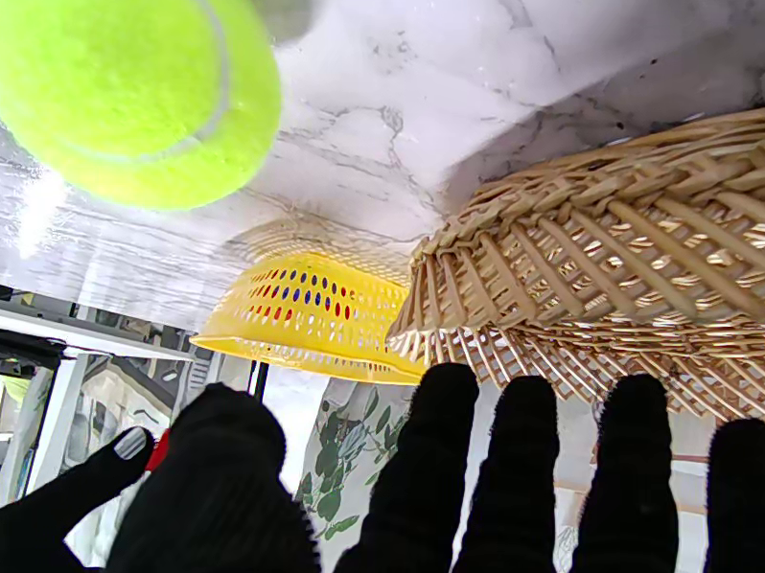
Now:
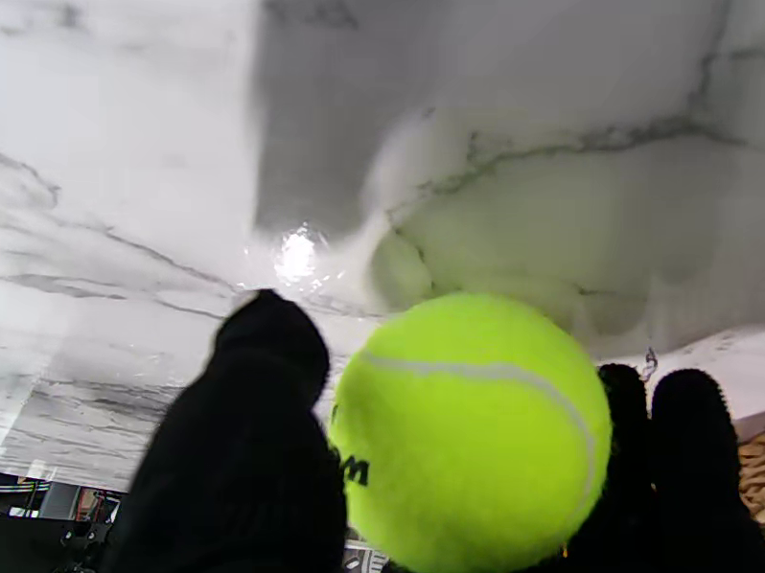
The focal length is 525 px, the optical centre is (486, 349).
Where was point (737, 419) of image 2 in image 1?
[452, 164]
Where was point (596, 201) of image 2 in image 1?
out of view
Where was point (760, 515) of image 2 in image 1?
[444, 237]
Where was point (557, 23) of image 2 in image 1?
out of view
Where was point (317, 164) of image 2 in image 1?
out of view
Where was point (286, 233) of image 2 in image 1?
out of view
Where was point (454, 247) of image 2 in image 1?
out of view
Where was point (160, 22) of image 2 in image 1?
out of view
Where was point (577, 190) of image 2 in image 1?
out of view
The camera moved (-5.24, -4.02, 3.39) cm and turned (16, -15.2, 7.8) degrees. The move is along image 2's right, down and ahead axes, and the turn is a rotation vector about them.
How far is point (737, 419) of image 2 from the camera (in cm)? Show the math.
In image 1: (452, 164)
Lens distortion: small
With the camera's turn undone = (452, 164) rotated by (-16, 15.2, -7.8) degrees = (577, 313)
Parallax in x = 577 - 737 = -160 px
Pixels from centre = 577 - 486 = 91 px
Depth = (focal length * move right - pixels from centre * move ahead) / parallax = (525 * (-5.24) - 91 * 3.39) / (-160) = (-2751 - 308.49) / (-160) = -3059.49 / (-160) = 19.1 cm
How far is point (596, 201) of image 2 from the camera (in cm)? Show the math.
In image 1: out of view, so can't triangulate
Depth: about 9.2 cm
